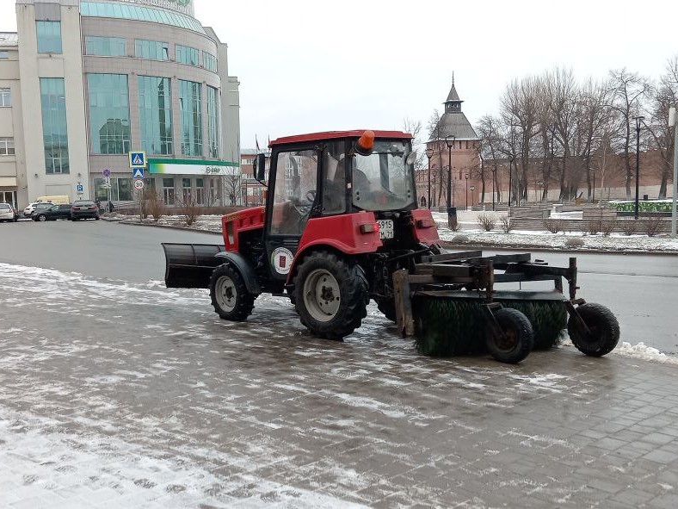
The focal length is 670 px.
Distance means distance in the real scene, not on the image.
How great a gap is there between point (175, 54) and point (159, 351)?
73.8m

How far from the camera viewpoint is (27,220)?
182 feet

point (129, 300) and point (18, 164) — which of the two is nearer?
point (129, 300)

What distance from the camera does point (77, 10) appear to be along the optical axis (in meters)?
70.7

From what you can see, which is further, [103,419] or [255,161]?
[255,161]

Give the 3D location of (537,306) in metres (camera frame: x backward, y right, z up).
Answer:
(-7.10, 2.10, -0.55)

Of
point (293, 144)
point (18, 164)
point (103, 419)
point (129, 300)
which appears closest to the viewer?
point (103, 419)

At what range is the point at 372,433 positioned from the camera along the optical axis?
4.80m

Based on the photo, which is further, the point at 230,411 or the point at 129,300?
the point at 129,300

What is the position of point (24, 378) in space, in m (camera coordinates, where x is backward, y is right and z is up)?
(-6.51, -3.06, -1.21)

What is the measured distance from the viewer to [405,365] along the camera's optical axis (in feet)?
22.1

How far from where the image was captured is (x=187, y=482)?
401cm

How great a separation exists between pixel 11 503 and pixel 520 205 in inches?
2417

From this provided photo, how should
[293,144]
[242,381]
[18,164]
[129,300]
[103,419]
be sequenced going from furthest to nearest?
[18,164] → [129,300] → [293,144] → [242,381] → [103,419]

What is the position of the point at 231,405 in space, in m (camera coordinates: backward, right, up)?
(-5.54, -0.90, -1.25)

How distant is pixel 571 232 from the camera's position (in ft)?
94.0

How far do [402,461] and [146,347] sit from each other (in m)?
4.44

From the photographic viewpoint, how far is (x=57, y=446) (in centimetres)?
464

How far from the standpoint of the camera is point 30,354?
753cm

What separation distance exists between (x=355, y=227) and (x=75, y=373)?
10.9 feet

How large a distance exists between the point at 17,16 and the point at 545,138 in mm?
55668

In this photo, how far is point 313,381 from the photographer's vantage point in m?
6.25

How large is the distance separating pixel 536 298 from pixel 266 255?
365 cm
